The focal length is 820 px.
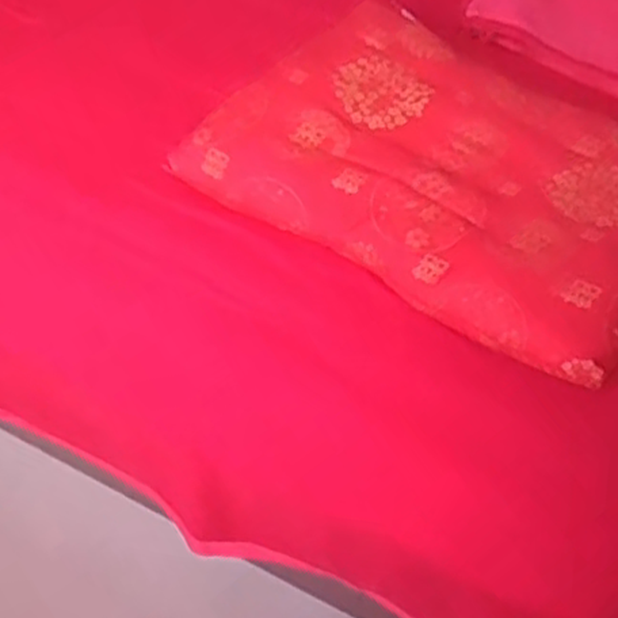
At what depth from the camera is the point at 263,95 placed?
1.072 m

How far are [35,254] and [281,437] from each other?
1.283 ft

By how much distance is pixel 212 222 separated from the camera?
1.026 m

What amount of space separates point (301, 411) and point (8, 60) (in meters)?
0.698

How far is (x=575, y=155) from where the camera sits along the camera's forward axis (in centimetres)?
100.9

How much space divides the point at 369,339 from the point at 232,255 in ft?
0.684

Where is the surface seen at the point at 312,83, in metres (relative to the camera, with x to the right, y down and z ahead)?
(0.006, -0.288, 1.080)

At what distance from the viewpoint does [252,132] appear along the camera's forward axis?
103.9 centimetres

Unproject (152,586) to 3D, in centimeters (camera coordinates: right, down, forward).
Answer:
(-25.8, 45.7, 134.5)

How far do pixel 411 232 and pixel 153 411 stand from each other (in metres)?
0.367

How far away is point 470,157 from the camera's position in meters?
1.014

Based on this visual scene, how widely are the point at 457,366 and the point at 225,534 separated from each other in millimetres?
371

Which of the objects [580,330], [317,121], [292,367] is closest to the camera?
[580,330]

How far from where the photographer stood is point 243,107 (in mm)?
1061

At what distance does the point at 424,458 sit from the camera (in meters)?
0.858

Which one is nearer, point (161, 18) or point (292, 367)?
point (292, 367)

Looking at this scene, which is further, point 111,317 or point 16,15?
point 16,15

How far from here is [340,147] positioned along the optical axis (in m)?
1.034

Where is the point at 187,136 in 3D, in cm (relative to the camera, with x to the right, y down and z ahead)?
(-15.5, -22.1, 109.2)

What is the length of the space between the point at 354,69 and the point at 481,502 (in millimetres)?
582

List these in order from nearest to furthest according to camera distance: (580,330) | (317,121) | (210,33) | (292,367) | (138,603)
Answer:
1. (580,330)
2. (292,367)
3. (317,121)
4. (210,33)
5. (138,603)

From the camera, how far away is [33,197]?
107.0cm

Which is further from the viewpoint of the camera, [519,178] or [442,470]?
[519,178]
